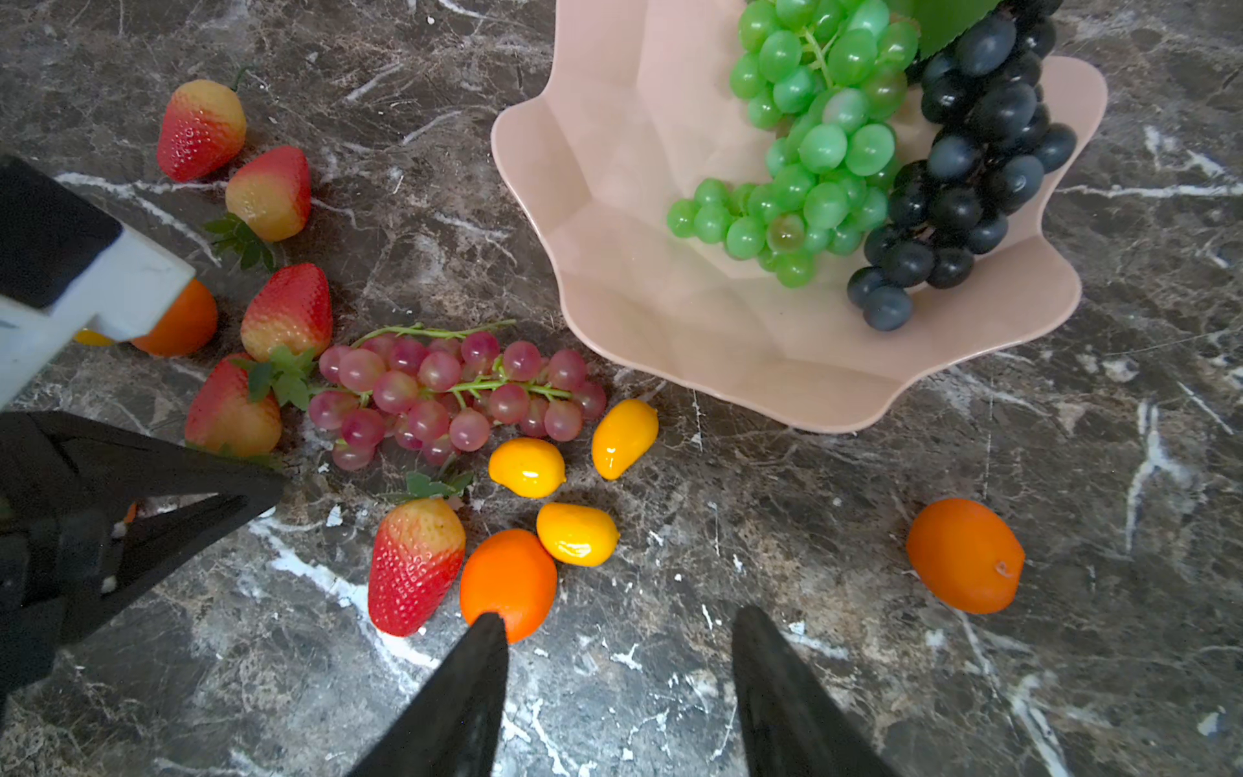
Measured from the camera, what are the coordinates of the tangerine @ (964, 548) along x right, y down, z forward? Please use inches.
(5.6, 2.5, 7.1)
